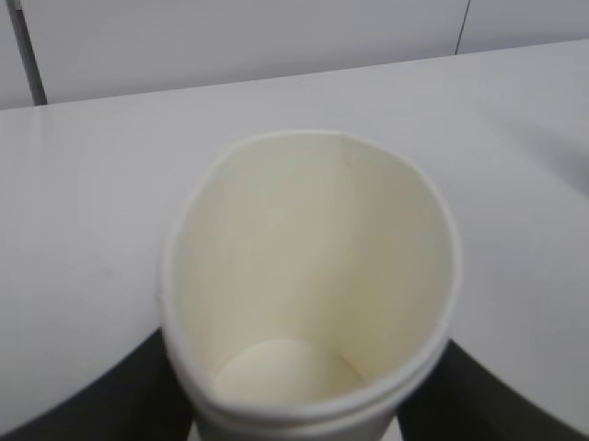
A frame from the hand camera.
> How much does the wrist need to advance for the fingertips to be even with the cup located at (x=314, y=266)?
Roughly 2.6 cm
